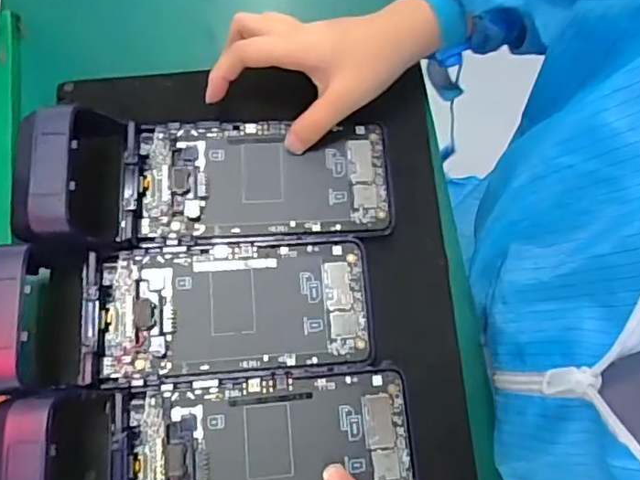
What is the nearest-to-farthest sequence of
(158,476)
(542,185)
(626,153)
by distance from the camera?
(626,153) → (542,185) → (158,476)

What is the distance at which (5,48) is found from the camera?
15.59 inches

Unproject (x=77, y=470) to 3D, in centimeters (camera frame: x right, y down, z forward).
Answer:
(-13.8, 13.1, 33.6)

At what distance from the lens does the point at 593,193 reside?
9.42 inches

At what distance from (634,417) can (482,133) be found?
750 millimetres

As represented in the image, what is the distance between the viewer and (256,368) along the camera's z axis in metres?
0.341

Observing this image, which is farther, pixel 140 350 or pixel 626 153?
pixel 140 350

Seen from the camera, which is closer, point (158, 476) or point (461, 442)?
point (158, 476)

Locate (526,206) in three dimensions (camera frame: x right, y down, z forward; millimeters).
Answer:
(99, -16, 276)

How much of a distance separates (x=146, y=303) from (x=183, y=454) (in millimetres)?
89

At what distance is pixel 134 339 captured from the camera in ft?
1.122

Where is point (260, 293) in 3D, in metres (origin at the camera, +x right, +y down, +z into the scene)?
(-0.036, 0.033, 0.354)

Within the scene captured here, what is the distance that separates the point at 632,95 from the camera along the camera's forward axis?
21.5 centimetres

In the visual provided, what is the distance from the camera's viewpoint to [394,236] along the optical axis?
36.7cm

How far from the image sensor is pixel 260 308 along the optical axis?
13.85 inches

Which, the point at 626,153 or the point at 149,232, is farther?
the point at 149,232

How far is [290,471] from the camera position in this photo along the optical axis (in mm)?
327

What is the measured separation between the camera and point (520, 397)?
0.273 metres

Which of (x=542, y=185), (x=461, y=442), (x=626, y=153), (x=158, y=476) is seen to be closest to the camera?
(x=626, y=153)

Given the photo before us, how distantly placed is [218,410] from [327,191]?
147 millimetres

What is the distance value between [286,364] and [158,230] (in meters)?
0.113

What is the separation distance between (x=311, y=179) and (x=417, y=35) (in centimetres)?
11.3

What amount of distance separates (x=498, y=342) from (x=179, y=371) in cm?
17.9
